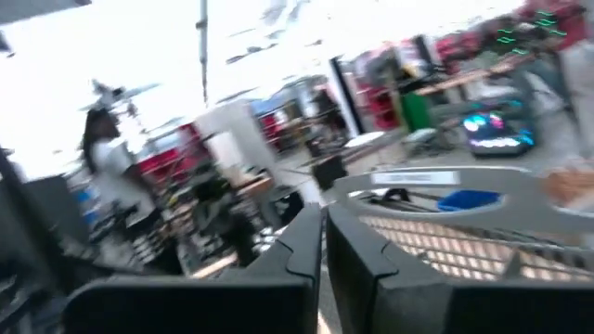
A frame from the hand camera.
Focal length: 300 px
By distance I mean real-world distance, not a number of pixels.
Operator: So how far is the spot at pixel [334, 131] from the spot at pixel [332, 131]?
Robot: 0.1 feet
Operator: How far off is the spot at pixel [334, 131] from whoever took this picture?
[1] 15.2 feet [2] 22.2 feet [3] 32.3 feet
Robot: [1] 15.2 feet
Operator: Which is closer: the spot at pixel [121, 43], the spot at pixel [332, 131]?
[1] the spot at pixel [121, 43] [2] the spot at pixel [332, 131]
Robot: [1] the spot at pixel [121, 43]
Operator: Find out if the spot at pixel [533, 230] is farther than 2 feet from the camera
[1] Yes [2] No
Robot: [2] No
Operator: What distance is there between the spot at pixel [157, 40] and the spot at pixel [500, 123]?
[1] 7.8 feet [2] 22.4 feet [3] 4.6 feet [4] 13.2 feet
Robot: [4] 13.2 feet
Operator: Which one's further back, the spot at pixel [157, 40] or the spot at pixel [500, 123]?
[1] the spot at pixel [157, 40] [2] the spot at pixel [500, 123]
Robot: [1] the spot at pixel [157, 40]
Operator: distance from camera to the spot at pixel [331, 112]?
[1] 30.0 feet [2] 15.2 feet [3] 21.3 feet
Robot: [2] 15.2 feet
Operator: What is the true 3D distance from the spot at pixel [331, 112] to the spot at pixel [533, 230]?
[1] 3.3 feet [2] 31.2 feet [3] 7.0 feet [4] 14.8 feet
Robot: [4] 14.8 feet
